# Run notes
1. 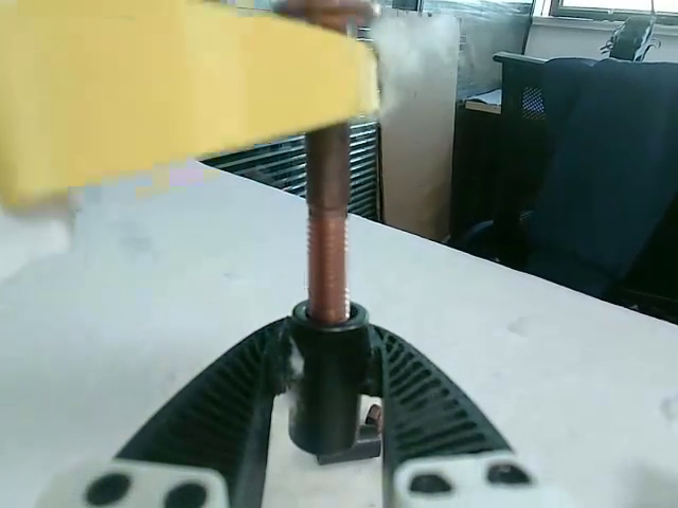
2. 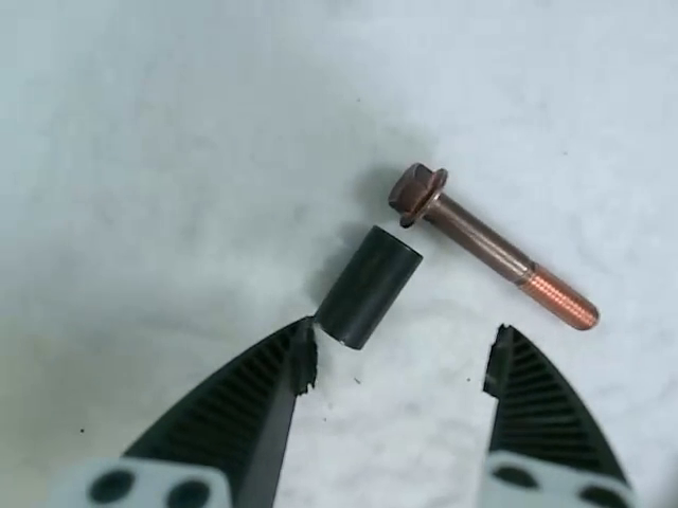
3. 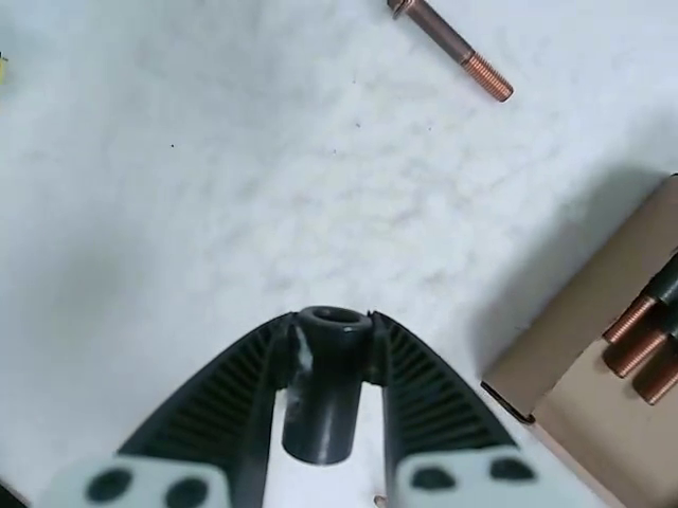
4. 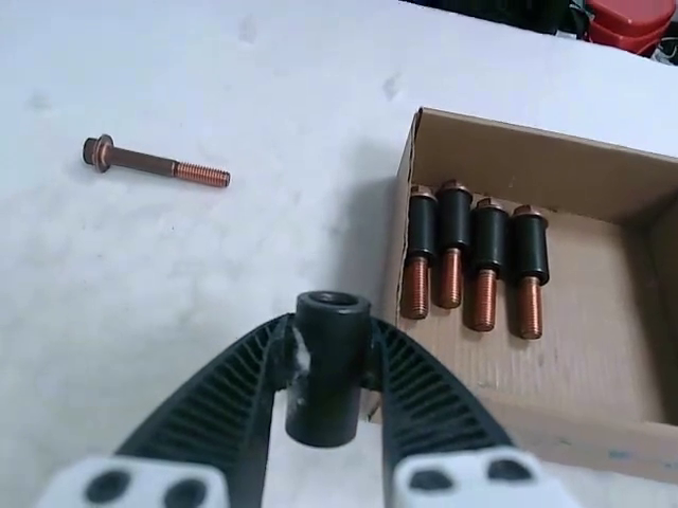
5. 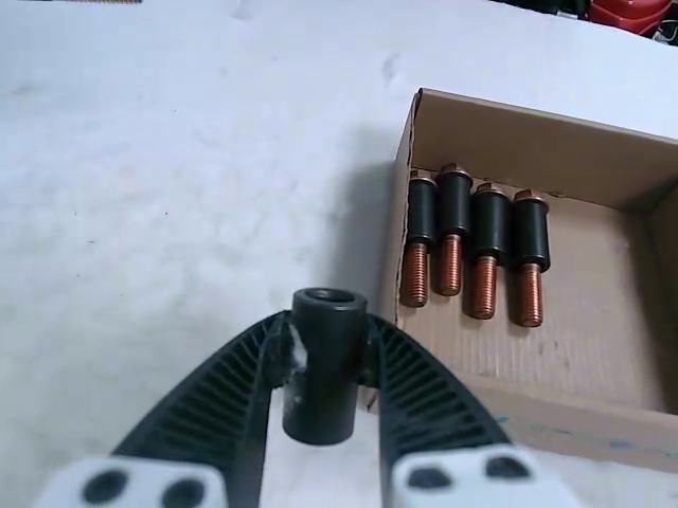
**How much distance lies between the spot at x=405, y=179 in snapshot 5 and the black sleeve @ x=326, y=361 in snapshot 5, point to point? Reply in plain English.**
The distance is about 0.114 meters.

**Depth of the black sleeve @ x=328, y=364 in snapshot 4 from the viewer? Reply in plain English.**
Around 0.123 meters.

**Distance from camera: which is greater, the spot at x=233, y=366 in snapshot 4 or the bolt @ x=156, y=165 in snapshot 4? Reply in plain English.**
The bolt @ x=156, y=165 in snapshot 4 is further away.

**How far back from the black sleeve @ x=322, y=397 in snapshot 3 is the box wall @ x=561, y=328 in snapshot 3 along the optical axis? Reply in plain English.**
Around 0.107 meters, I think.

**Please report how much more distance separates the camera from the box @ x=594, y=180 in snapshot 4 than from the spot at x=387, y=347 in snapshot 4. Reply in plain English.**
0.140 meters more distance.

